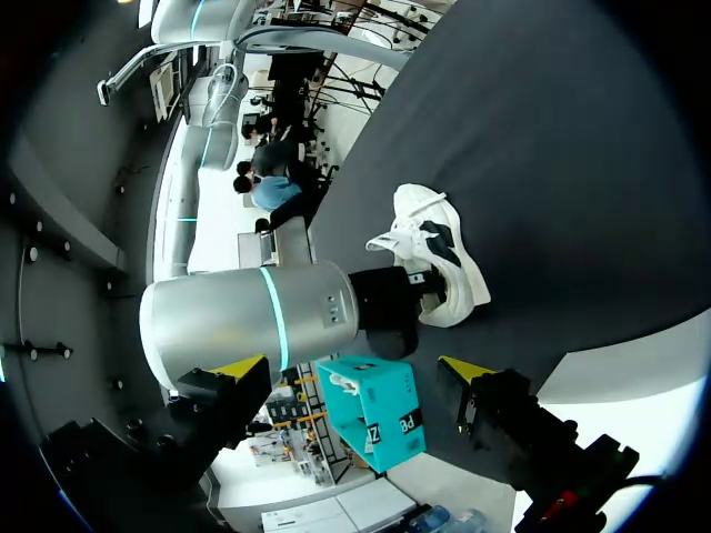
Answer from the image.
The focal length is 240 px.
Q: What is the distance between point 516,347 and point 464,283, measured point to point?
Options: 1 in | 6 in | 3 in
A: 6 in
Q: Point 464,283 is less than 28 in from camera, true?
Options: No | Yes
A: Yes
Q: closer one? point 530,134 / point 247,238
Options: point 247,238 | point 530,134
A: point 530,134
